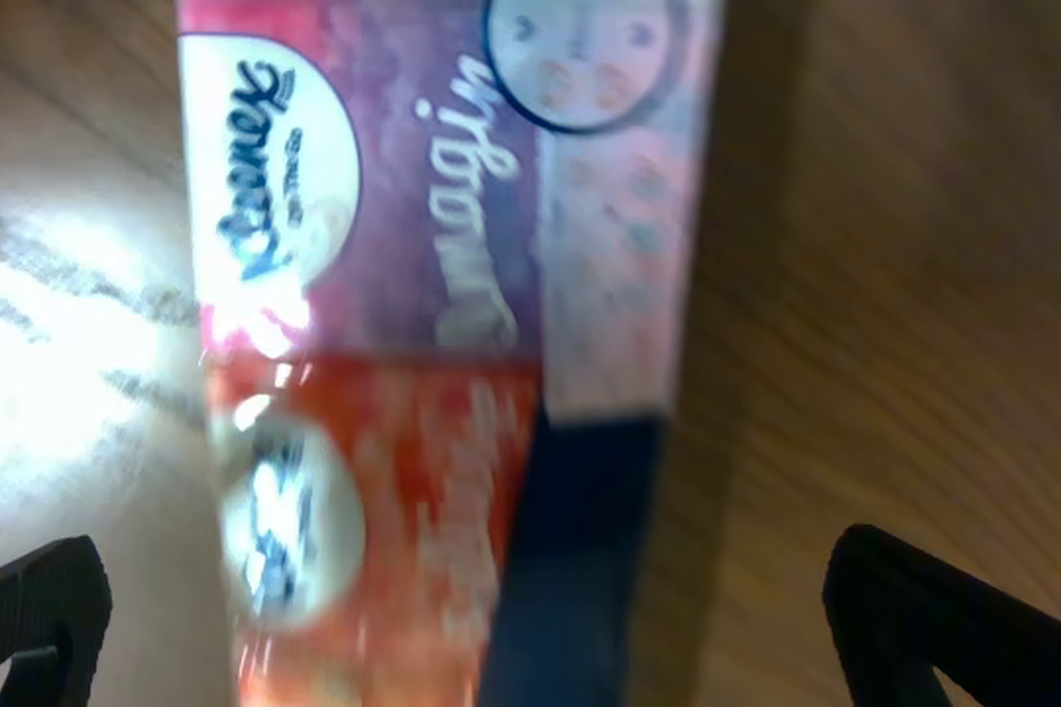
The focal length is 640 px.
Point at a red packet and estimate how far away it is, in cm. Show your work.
Position in the image: (372, 450)
Opposite edges: (223, 533), (507, 533)
Span in the image = 507 - 223 = 284 px
True span ≈ 4.6 cm
Depth = focal length * true span / span in the image = 640 * 4.6 / 284 = 10.4 cm
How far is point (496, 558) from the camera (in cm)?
10.0
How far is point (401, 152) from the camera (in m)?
0.087
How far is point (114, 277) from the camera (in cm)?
14.6
